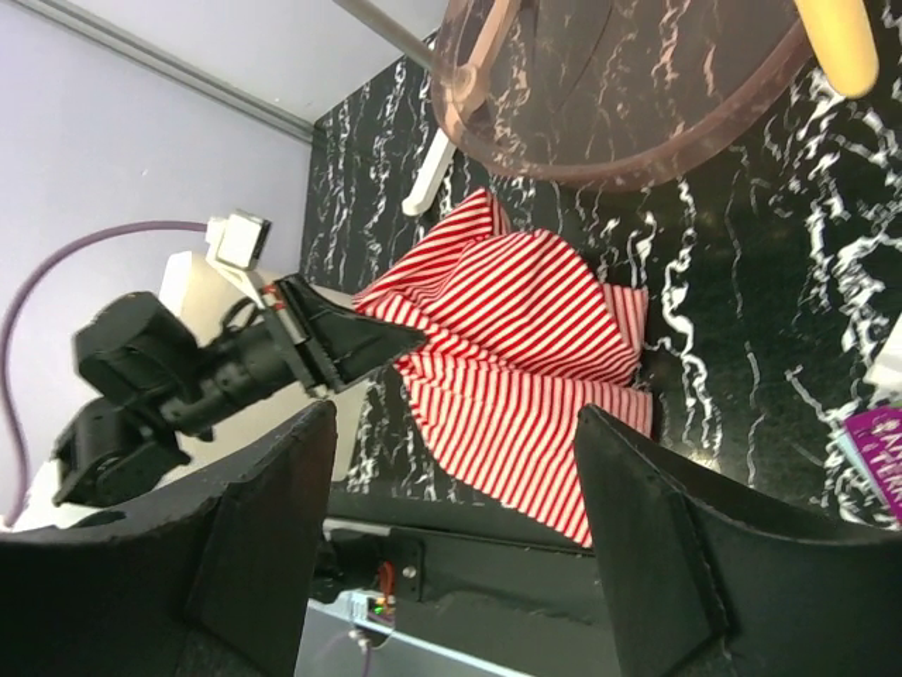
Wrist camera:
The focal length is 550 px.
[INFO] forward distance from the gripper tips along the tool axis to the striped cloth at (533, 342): 22 cm
